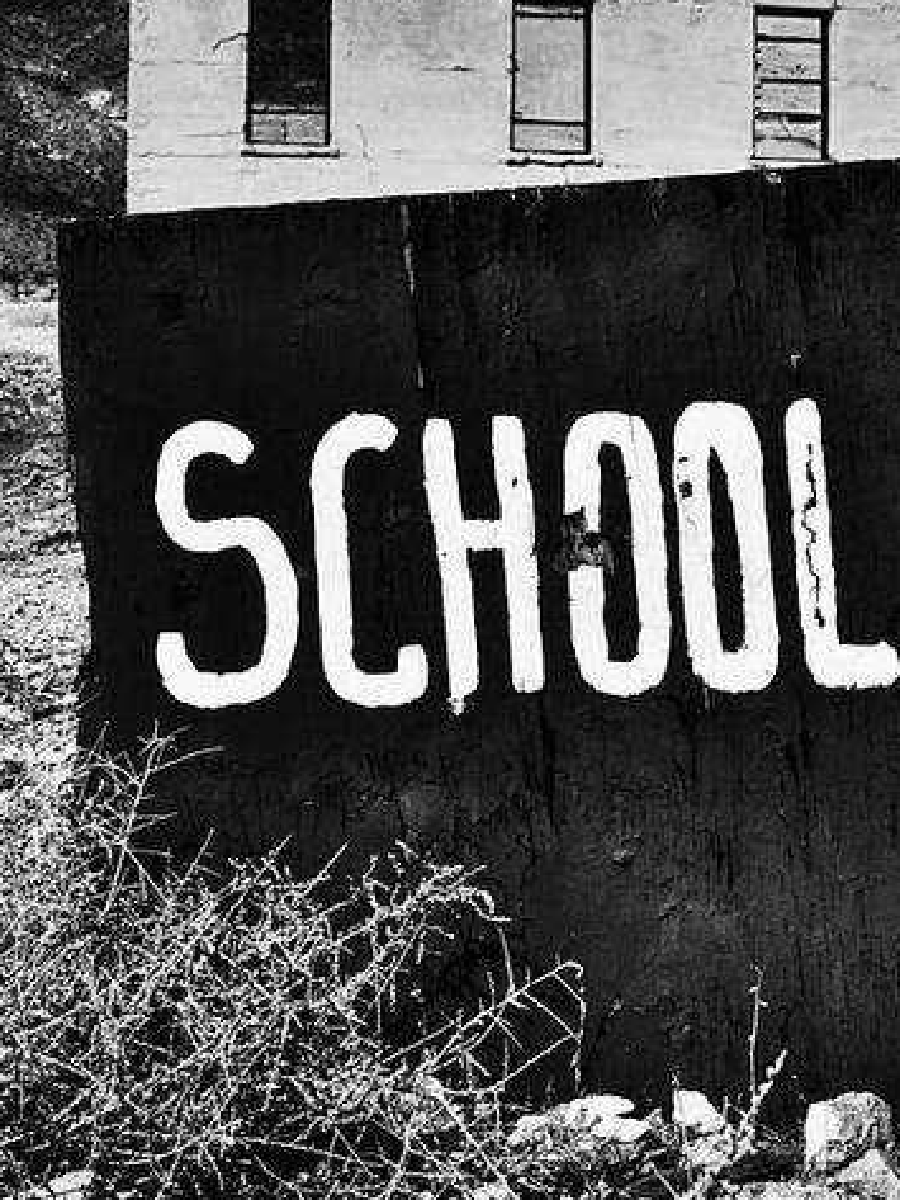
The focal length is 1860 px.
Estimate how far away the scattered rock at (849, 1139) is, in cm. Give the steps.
Endpoints: (802, 1135), (896, 1135)
True size ~ 12.5 cm
Size in the image = 896 - 802 = 94 px
Distance = focal length * true size / size in the image = 1860 * 12.5 / 94 = 247.3 cm
